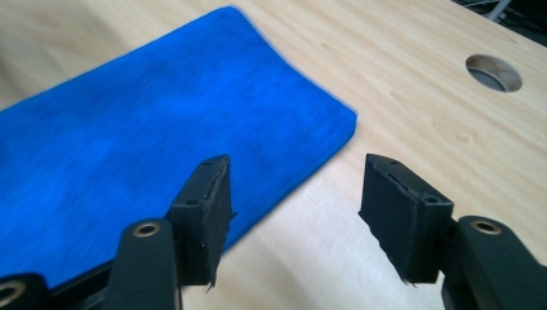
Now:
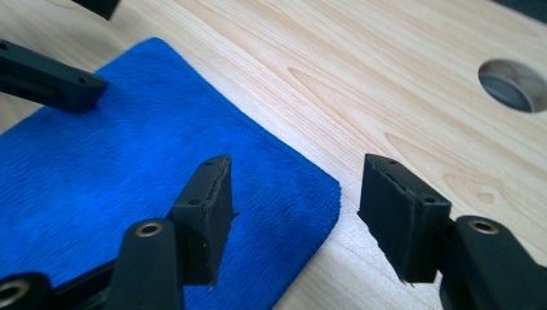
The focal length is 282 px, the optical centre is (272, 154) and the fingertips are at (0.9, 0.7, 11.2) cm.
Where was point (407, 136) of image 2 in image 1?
[407, 95]
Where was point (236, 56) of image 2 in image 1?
[283, 31]
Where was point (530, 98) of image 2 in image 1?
[506, 86]
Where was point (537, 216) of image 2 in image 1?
[498, 154]
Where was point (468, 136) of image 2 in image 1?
[454, 101]
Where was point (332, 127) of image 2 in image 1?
[351, 84]
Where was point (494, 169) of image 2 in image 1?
[471, 123]
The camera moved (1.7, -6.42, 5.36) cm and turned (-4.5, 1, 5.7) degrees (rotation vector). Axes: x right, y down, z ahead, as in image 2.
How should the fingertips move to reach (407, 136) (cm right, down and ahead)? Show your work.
Match in image 1: (407, 95)
Lens distortion: small
Corrected for the turn = (407, 95) rotated by (4.5, -1, -5.7) degrees = (396, 59)
Disparity in y = 59 - 136 = -77 px
Pixels from centre = 59 - 154 = -95 px
Depth = (focal length * move down - pixels from centre * move ahead) / disparity = (282 * (-6.42) - (-95) * 5.36) / (-77) = (-1810.44 - (-509.2)) / (-77) = -1301.24 / (-77) = 16.9 cm
Right of the camera = (x - centre x) * depth / focal length = (407 - 272) * 16.9 / 282 = 8.1 cm
Down from the camera = (y - centre y) * depth / focal length = (136 - 154) * 16.9 / 282 = -1.1 cm
Offset = (right, down, depth) - fingertips = (8.1, -1.1, 16.9) - (0.9, 0.7, 11.2) = (7.2, -1.8, 5.7) cm
Between the fingers? no
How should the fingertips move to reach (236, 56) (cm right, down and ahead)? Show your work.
Match in image 1: (283, 31)
Lens distortion: small
Corrected for the turn = (283, 31) rotated by (4.5, -1, -5.7) degrees = (265, 3)
Disparity in y = 3 - 56 = -53 px
Pixels from centre = 3 - 154 = -151 px
Depth = (focal length * move down - pixels from centre * move ahead) / disparity = (282 * (-6.42) - (-151) * 5.36) / (-53) = (-1810.44 - (-809.36)) / (-53) = -1001.08 / (-53) = 18.9 cm
Right of the camera = (x - centre x) * depth / focal length = (236 - 272) * 18.9 / 282 = -2.4 cm
Down from the camera = (y - centre y) * depth / focal length = (56 - 154) * 18.9 / 282 = -6.6 cm
Offset = (right, down, depth) - fingertips = (-2.4, -6.6, 18.9) - (0.9, 0.7, 11.2) = (-3.3, -7.3, 7.7) cm
Between the fingers? no
